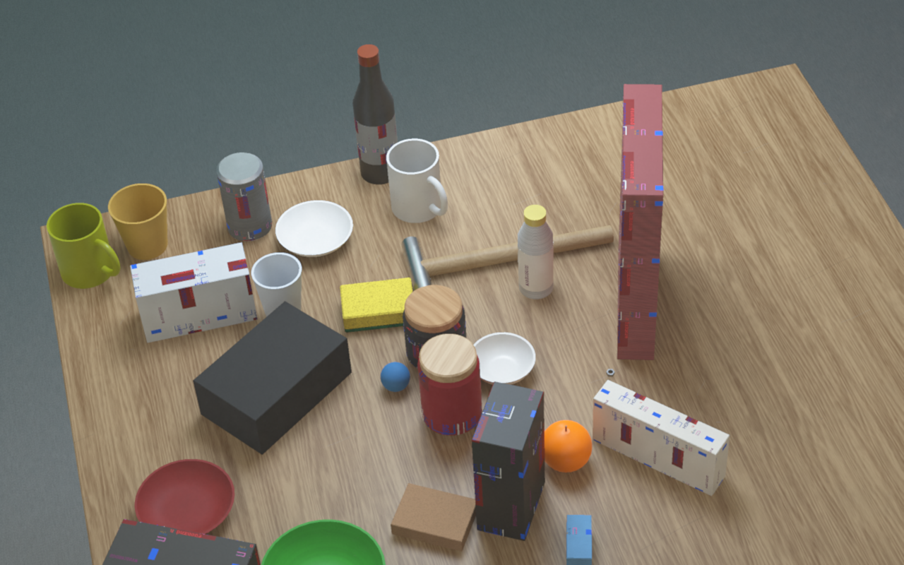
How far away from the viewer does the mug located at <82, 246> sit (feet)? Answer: 8.0
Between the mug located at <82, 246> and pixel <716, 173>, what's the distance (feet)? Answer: 3.1
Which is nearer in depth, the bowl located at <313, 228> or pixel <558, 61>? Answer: bowl located at <313, 228>
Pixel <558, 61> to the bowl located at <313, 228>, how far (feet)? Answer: 5.3
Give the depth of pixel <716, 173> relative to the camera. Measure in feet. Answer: 8.5
